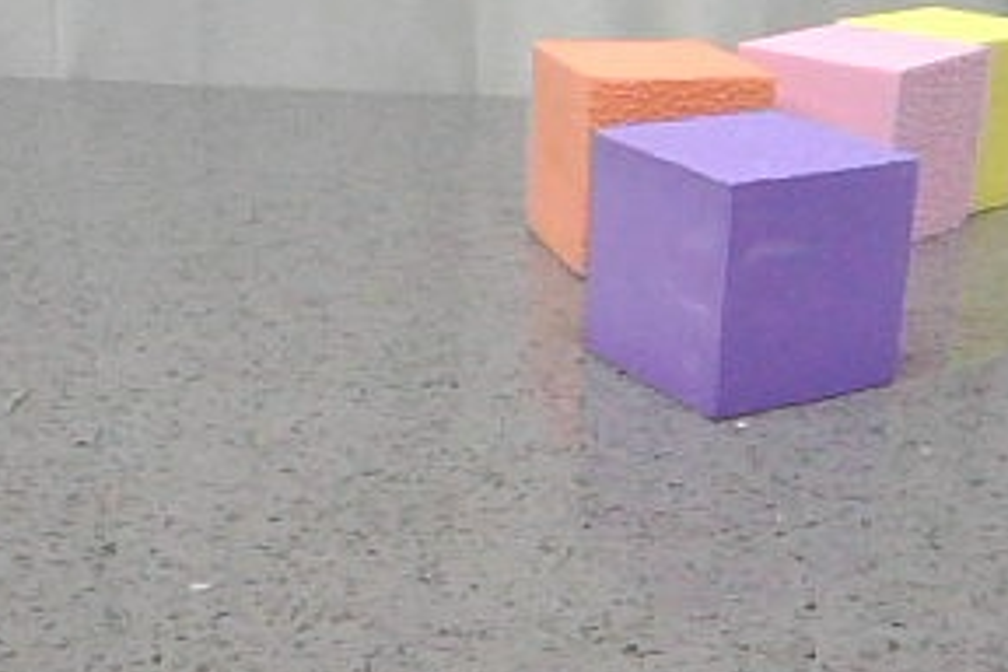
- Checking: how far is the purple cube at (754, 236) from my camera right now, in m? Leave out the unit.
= 0.405
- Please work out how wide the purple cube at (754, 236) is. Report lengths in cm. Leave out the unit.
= 8.1
